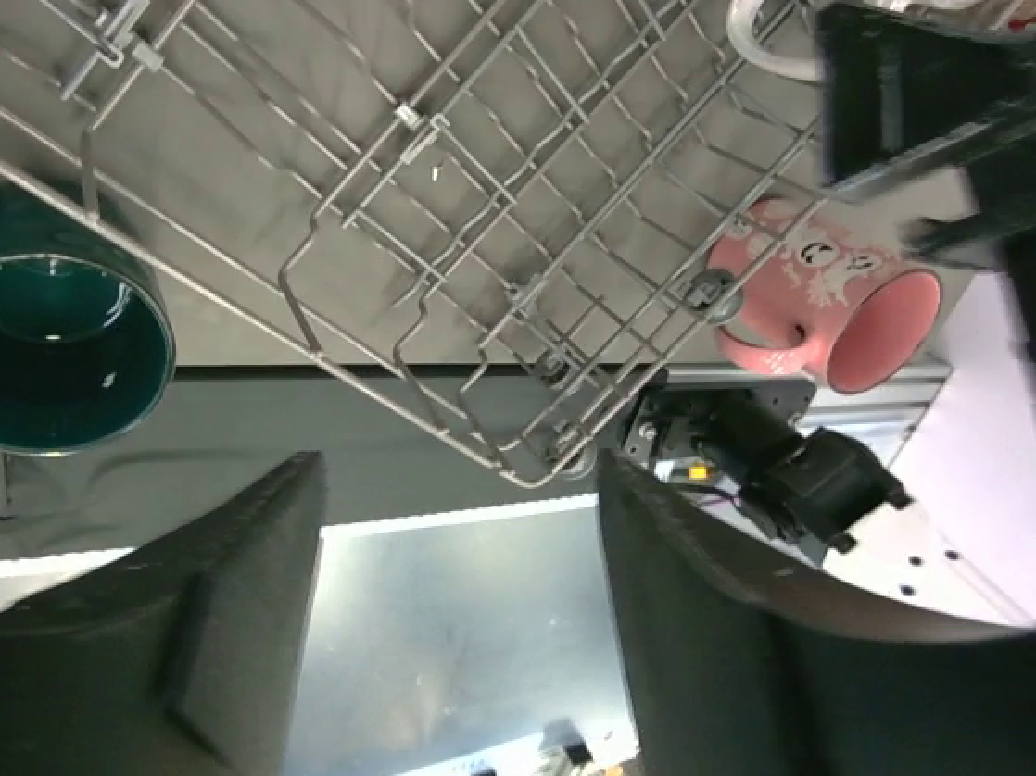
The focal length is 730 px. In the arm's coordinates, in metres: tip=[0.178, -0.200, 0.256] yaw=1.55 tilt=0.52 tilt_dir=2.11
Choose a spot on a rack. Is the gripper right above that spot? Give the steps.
Rack: pixel (475, 147)
Where the gripper would land: (230, 149)
Offset right in the image: about 0.123 m
Offset up in the image: about -0.016 m
Image right, in the arm's axes = (cos(yaw), sin(yaw)) = (cos(1.55), sin(1.55)) = (0.021, 1.000)
Image up, in the arm's axes = (-sin(yaw), cos(yaw)) = (-1.000, 0.021)
Move = offset right * image right + offset up * image up = 0.123 * (0.021, 1.000) + (-0.016) * (-1.000, 0.021) = (0.019, 0.123) m
Goal = tip + move = (0.178, -0.200) + (0.019, 0.123) = (0.197, -0.077) m
Distance to move = sqrt(0.019^2 + 0.123^2) = 0.124 m
Lined up (within 0.02 m)? 0.124 >= 0.02, so no
